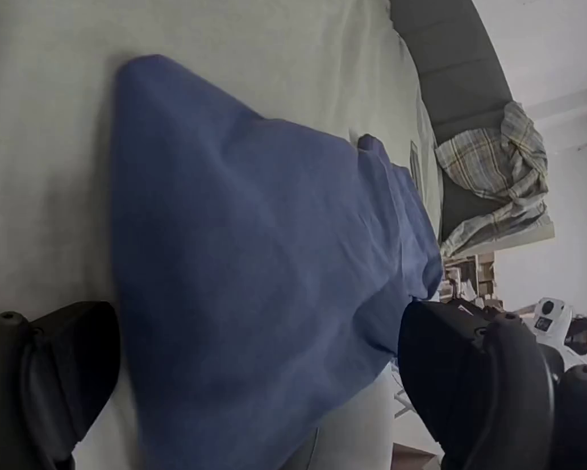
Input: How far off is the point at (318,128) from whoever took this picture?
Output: 25.6 cm
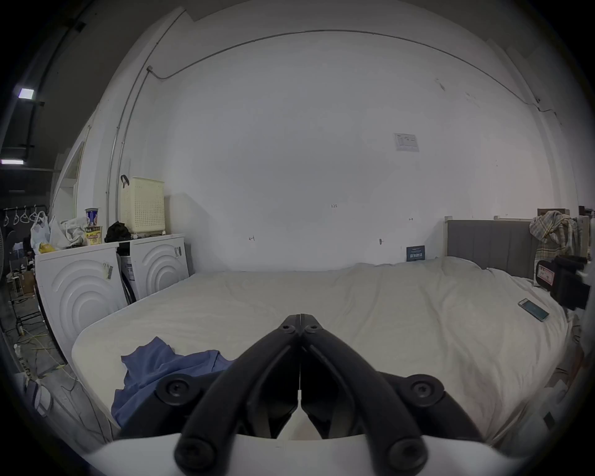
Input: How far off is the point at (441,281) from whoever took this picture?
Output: 67.5 cm
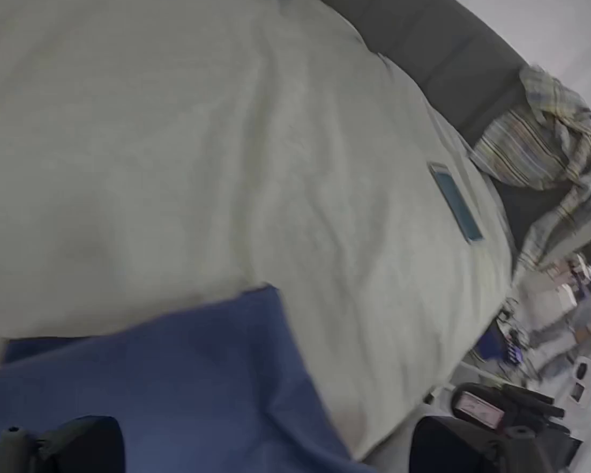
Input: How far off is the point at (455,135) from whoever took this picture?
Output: 64.8 cm
